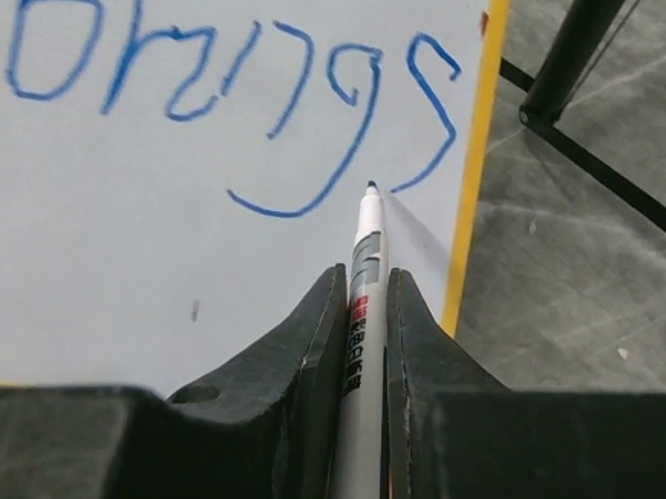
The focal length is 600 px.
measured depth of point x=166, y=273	24.3 cm
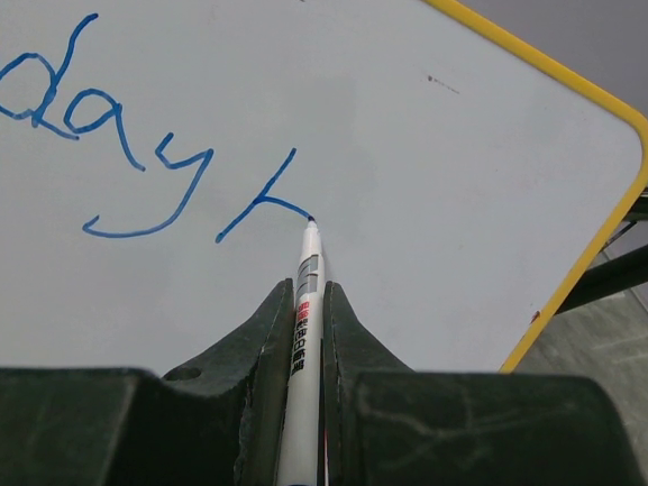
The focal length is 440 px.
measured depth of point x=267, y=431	8.6 cm
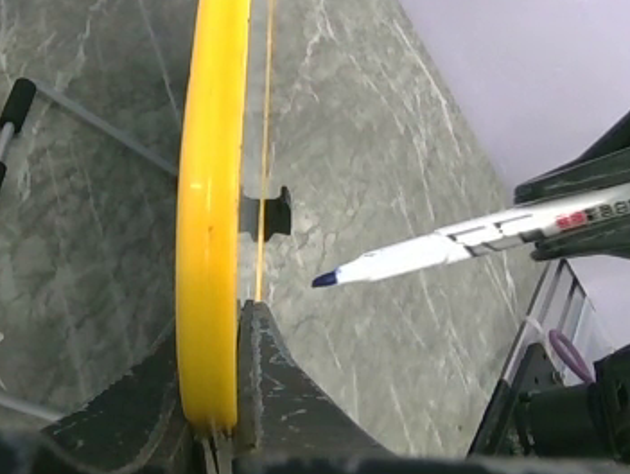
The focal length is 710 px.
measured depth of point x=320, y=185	49.9 cm
